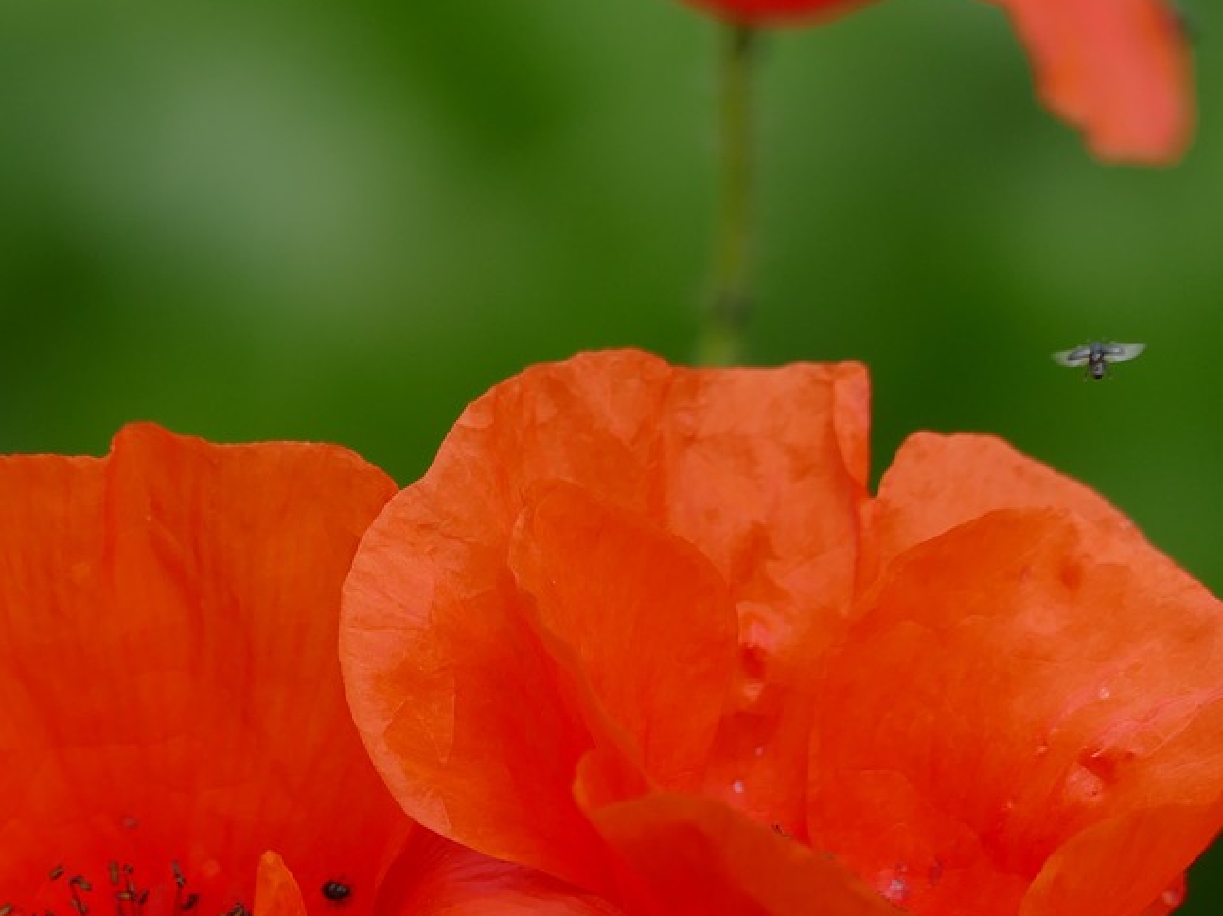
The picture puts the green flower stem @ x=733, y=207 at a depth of 0.40 metres.
